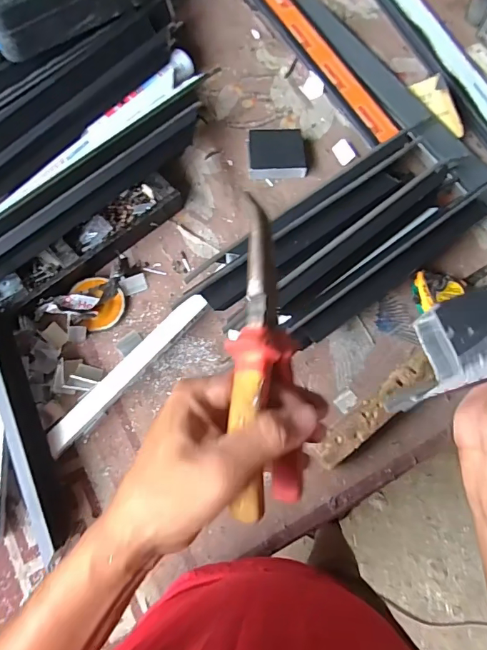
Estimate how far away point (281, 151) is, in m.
0.72
